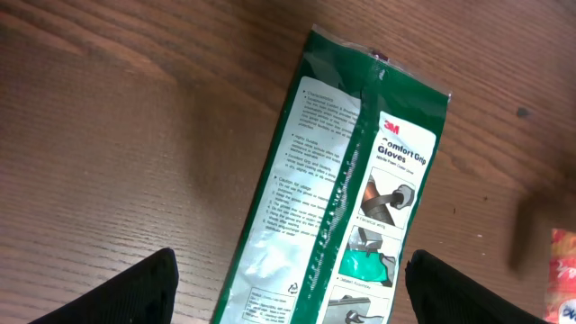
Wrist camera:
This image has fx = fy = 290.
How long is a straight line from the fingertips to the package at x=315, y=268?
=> 5.1 inches
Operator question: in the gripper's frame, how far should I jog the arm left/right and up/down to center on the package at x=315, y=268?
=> 0.8 inches to the right, 3.7 inches down
